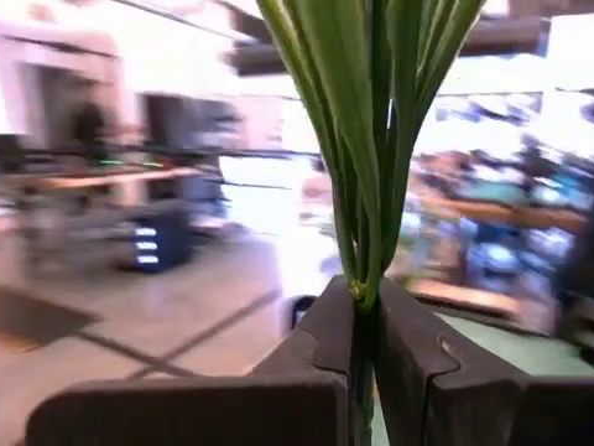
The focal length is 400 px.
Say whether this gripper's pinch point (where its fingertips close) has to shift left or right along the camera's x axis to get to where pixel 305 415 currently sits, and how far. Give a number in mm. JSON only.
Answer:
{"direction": "left", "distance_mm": 17}

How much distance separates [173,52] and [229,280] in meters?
2.502

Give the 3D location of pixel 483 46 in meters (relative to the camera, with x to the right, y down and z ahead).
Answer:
(1.784, -1.687, 3.706)

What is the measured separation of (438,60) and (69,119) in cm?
427.4

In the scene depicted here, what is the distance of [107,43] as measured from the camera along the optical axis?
3906mm

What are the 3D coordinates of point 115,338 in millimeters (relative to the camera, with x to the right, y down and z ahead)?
(-1097, 706, 2504)

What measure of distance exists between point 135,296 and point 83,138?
1644 mm

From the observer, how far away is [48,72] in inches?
143.46

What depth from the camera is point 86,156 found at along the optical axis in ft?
12.183

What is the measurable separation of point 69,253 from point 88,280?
0.316 m

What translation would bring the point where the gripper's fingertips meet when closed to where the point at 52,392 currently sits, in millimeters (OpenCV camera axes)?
(-1198, 800, 1897)

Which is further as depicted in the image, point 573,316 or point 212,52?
point 212,52

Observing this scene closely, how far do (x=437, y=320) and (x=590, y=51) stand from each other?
4.122 meters

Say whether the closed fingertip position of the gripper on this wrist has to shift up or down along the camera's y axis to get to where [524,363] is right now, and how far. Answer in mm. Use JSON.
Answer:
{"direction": "down", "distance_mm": 188}

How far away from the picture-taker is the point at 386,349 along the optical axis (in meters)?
0.079

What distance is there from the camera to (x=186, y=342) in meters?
2.446

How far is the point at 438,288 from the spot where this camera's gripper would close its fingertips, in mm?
794

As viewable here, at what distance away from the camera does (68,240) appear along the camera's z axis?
3542mm

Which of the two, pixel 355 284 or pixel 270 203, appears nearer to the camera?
pixel 355 284

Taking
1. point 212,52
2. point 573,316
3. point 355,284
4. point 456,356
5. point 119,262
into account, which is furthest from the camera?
point 212,52

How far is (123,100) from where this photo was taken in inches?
156.87

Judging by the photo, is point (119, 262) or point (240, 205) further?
point (240, 205)

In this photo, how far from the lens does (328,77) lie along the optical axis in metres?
0.076

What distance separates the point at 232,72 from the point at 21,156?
2.233 metres

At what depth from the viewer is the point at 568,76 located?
10.632ft

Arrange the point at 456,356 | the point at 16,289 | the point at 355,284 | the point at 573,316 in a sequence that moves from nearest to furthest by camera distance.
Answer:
the point at 456,356, the point at 355,284, the point at 573,316, the point at 16,289

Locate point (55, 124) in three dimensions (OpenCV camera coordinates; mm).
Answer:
(-2111, -861, 3654)
